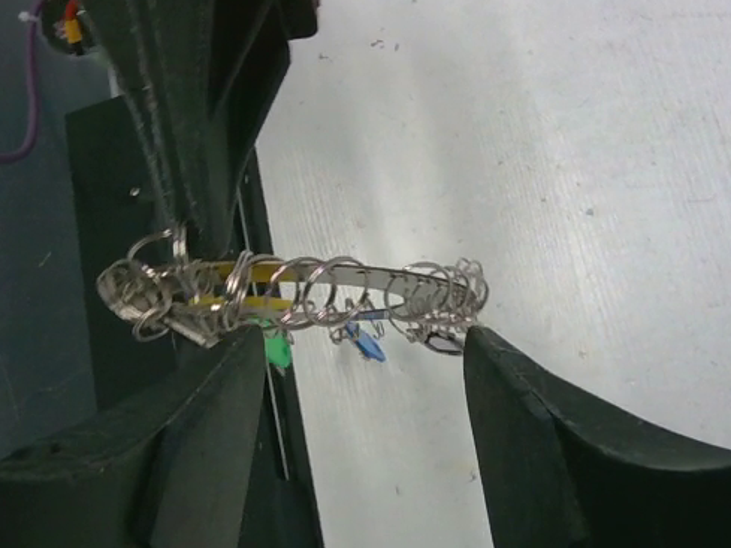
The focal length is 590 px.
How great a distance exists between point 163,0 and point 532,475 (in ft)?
0.426

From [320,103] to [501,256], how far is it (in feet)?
0.581

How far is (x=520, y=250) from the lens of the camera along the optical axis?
394 mm

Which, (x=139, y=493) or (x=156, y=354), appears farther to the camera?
(x=156, y=354)

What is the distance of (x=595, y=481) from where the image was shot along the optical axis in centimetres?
6.2

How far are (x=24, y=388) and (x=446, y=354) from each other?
33.0 centimetres

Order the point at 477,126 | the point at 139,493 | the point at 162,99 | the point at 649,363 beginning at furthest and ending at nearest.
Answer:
the point at 477,126
the point at 649,363
the point at 162,99
the point at 139,493

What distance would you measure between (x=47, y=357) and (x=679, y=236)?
46.7cm

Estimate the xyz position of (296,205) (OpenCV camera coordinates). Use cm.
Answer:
(-5.1, -5.1, 43.5)

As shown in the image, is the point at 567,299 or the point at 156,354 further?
the point at 156,354

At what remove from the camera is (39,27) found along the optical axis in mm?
506

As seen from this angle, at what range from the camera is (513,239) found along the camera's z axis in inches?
15.58

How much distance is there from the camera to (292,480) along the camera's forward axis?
16.15 inches

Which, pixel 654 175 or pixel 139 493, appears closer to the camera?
pixel 139 493

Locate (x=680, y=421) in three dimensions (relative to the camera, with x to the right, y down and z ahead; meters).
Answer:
(0.194, 0.091, 0.357)

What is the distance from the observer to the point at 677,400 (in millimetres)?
359

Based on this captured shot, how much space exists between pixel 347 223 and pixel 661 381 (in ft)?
0.758

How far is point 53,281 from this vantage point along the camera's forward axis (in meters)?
0.469

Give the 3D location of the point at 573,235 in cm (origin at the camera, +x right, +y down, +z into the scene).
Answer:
(13.8, -2.6, 38.8)

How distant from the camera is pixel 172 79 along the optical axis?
0.476 feet

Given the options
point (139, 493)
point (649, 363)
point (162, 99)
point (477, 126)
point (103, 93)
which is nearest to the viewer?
point (139, 493)

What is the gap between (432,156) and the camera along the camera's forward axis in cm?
41.7

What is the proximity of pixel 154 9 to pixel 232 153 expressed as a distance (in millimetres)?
45
